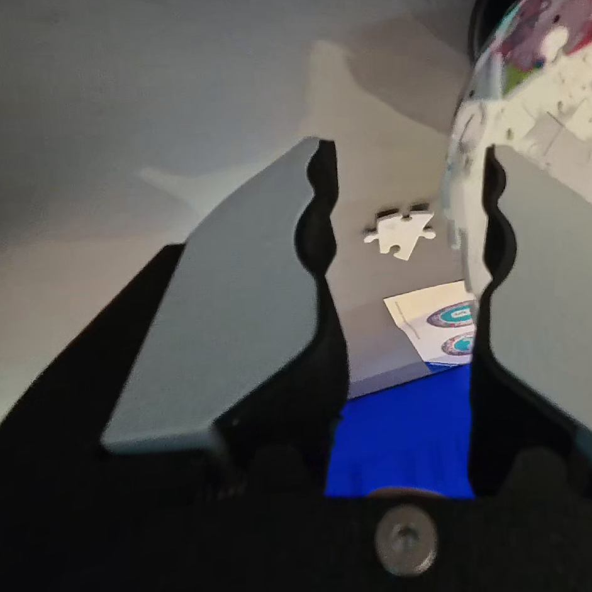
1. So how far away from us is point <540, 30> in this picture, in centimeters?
7.6 centimeters
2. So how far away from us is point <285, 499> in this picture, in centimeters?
6.0 centimeters
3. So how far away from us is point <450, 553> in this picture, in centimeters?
5.2 centimeters
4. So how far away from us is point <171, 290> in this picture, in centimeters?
8.9 centimeters
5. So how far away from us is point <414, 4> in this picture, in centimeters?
13.0 centimeters
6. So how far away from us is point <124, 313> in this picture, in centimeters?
8.7 centimeters
